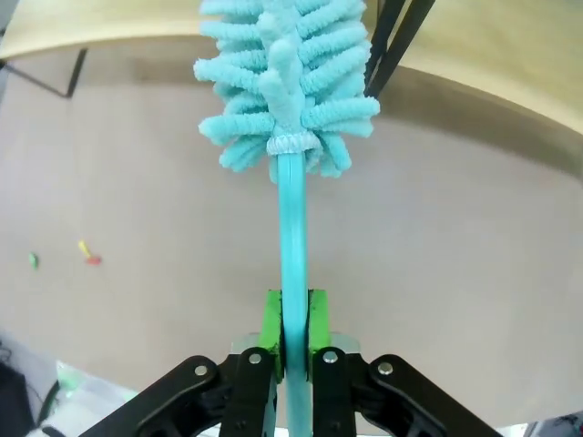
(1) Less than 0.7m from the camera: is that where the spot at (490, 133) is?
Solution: Yes
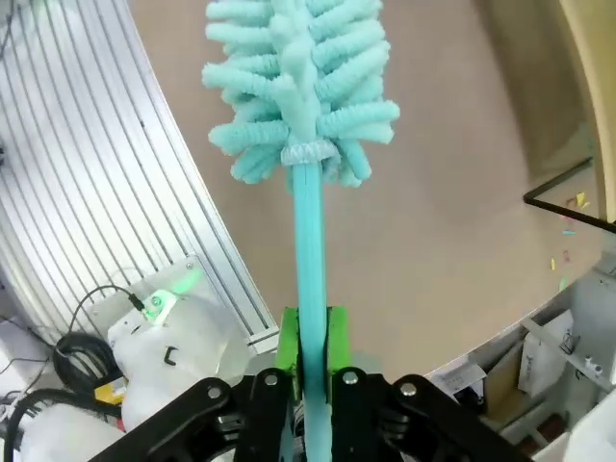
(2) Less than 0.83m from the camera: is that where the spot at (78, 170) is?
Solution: Yes
